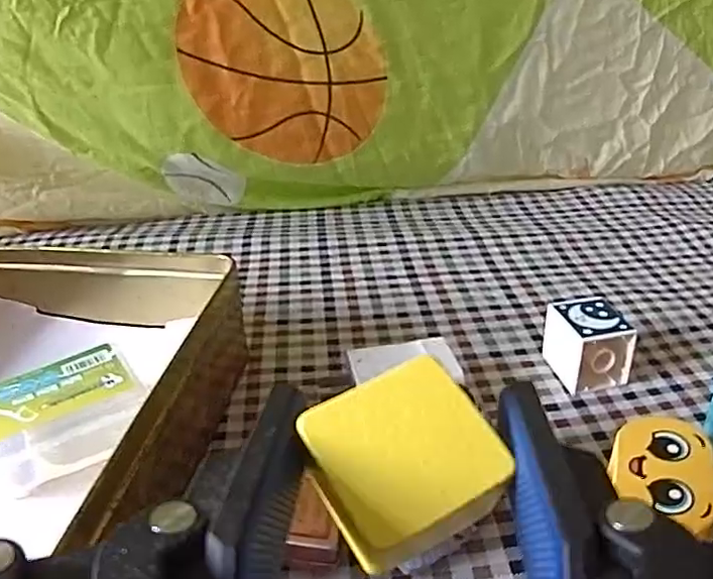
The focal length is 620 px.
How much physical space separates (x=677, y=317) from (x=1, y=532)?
36.3 cm

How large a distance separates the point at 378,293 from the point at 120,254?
0.513 feet

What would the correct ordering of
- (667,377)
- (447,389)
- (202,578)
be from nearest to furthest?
(202,578)
(447,389)
(667,377)

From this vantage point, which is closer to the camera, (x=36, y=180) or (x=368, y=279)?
(x=368, y=279)

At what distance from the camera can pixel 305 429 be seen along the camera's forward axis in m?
0.106

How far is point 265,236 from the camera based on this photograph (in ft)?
1.488

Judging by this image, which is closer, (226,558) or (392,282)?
(226,558)

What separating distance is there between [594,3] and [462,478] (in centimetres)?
47.0

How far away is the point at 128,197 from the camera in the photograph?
47.0 centimetres

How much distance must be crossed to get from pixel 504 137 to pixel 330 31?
168mm

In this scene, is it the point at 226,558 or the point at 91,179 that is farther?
the point at 91,179

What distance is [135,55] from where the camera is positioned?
0.396 metres

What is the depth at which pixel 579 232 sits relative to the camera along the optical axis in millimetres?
447

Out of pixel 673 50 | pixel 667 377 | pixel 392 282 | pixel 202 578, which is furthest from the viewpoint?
pixel 673 50

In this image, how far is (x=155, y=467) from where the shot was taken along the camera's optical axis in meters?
0.202

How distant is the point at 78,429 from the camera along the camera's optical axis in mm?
224

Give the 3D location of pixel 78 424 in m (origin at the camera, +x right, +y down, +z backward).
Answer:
(-0.111, 0.055, -0.225)

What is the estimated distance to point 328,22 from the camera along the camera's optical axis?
413 millimetres

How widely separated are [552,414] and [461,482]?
0.185 meters

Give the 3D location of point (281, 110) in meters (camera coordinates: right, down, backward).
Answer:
(-0.056, -0.129, -0.434)

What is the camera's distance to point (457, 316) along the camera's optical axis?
352 mm

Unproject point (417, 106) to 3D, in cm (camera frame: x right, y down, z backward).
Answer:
(4.5, -13.9, -45.4)

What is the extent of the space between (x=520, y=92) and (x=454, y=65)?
0.207 feet
